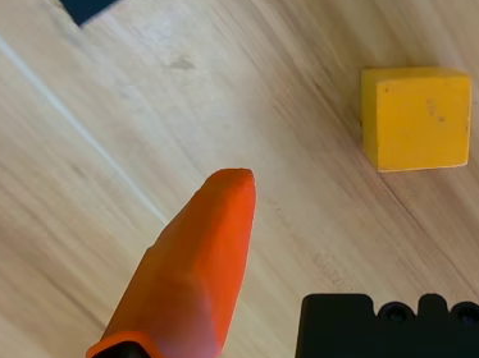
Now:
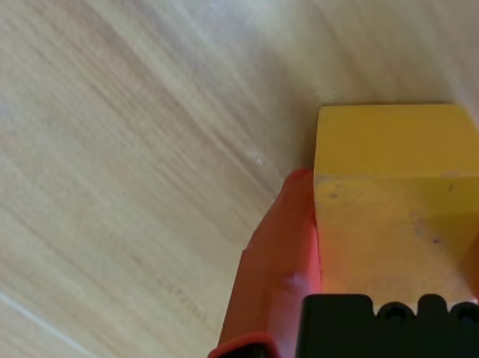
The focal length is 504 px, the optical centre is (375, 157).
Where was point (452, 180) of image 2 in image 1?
[461, 81]
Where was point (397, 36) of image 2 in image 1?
[419, 21]
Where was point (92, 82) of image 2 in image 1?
[245, 48]
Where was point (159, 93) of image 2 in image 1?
[283, 55]
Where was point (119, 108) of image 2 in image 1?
[258, 64]
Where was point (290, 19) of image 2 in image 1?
[361, 11]
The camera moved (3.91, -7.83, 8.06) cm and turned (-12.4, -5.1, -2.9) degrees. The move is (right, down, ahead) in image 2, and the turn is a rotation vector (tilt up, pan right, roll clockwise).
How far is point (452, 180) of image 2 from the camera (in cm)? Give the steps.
Match in image 1: (461, 81)
Lens distortion: small
With the camera's turn undone = (461, 81) rotated by (12.4, 5.1, 2.9) degrees = (522, -33)
Shift in y = -33 - 180 = -213 px
Pixels from centre = -33 - 157 = -190 px
Depth = (focal length · move down - pixels from centre · move ahead) / shift = (504 · (-7.83) - (-190) · 8.06) / (-213) = (-3946.32 - (-1531.4)) / (-213) = -2414.92 / (-213) = 11.3 cm
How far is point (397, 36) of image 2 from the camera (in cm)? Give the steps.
Match in image 1: (419, 21)
Lens distortion: small
With the camera's turn undone = (419, 21) rotated by (12.4, 5.1, 2.9) degrees = (481, -104)
Shift in y = -104 - 36 = -140 px
Pixels from centre = -104 - 157 = -261 px
Depth = (focal length · move down - pixels from centre · move ahead) / shift = (504 · (-7.83) - (-261) · 8.06) / (-140) = (-3946.32 - (-2103.66)) / (-140) = -1842.66 / (-140) = 13.2 cm
